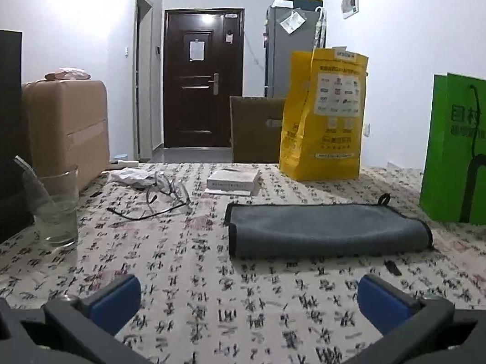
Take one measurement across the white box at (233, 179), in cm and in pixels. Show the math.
Real size: about 10.7 cm
Edges: (208, 176), (259, 182)
Size in the image = sqrt((259 - 208)^2 + (182 - 176)^2) = 51 px
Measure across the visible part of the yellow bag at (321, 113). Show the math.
Real size: about 19.4 cm
Edges: (283, 111), (363, 117)
Size in the image = sqrt((363 - 283)^2 + (117 - 111)^2) = 80 px
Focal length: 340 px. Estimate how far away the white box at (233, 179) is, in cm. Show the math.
Depth = focal length * real size / size in the image = 340 * 10.7 / 51 = 71.3 cm
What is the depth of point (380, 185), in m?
0.78
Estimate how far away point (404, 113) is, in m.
1.65
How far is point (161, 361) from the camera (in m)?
0.25
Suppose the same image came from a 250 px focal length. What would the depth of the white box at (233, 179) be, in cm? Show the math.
Depth = focal length * real size / size in the image = 250 * 10.7 / 51 = 52.5 cm
